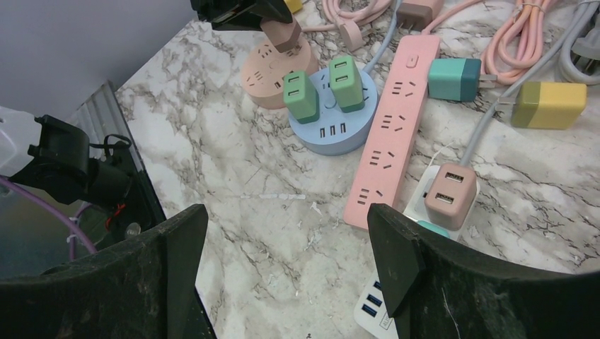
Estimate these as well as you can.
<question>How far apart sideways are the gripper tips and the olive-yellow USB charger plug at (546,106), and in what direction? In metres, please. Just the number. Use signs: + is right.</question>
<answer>0.214</answer>
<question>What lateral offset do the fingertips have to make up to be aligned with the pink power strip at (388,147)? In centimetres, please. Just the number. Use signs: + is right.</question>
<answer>9.5</answer>
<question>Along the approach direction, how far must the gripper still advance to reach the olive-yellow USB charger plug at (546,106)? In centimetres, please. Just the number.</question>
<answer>12.2</answer>
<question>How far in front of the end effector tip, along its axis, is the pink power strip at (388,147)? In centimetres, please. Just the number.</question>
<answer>13.3</answer>
